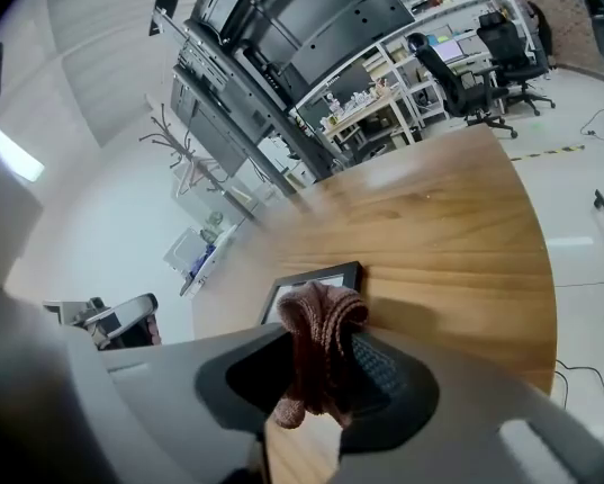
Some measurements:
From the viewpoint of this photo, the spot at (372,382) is seven centimetres away.
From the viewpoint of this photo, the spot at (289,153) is two hundred fifty-five centimetres away.
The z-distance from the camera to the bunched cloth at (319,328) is nine centimetres.
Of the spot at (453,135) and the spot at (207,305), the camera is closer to the spot at (453,135).
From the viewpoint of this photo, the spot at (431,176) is nineteen centimetres away.
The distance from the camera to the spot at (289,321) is ten centimetres.
